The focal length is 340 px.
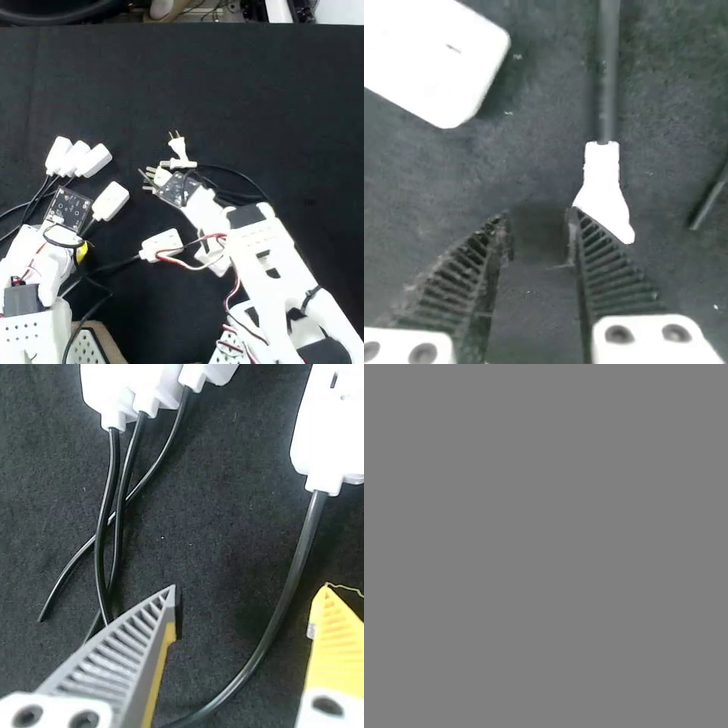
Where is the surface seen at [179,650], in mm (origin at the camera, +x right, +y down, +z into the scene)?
(-1, 46, 151)

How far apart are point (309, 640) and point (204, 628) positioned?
0.043 meters

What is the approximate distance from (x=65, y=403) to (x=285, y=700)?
0.184m

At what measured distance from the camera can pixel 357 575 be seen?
0.127m

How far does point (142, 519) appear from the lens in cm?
16.6

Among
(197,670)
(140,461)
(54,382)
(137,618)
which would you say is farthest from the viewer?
(54,382)

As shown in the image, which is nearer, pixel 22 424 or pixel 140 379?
pixel 140 379

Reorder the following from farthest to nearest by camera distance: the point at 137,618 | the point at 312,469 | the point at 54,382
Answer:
the point at 54,382, the point at 312,469, the point at 137,618

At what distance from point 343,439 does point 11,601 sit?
0.179 meters

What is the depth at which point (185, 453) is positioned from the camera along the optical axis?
0.161 meters

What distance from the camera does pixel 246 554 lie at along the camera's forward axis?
0.145 m

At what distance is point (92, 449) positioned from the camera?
7.20 inches

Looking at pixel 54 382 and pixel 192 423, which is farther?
pixel 54 382

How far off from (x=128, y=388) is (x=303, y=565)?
0.106 m

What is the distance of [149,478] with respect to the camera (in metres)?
0.165

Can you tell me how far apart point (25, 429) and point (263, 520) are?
15.0 cm

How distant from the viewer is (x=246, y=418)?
15.2cm

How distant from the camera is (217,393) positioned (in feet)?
0.519

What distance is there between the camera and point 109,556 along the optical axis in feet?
0.559

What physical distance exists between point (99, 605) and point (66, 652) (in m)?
0.030

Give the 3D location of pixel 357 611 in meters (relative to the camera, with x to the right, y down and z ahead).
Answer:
(0.065, 0.024, 0.126)

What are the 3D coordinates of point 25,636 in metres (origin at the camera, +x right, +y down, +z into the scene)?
(-0.082, 0.047, 0.185)

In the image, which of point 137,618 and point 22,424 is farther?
point 22,424
